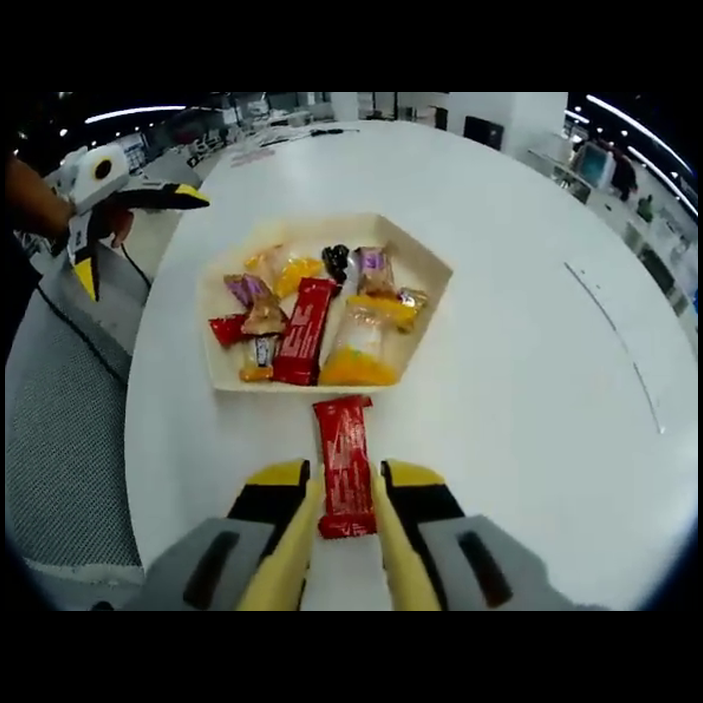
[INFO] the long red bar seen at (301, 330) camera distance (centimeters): 17.4
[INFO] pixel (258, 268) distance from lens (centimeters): 22.2
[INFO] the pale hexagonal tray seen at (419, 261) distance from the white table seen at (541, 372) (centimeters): 14.7
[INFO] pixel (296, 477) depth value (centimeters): 8.8
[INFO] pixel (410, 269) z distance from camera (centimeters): 21.5
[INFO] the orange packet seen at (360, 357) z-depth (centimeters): 15.1
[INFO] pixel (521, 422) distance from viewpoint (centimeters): 14.8
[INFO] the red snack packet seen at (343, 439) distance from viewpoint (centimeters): 14.0
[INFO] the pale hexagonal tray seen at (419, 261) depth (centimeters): 20.5
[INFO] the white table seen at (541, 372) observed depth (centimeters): 16.8
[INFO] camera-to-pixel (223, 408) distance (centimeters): 16.7
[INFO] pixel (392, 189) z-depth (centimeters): 34.6
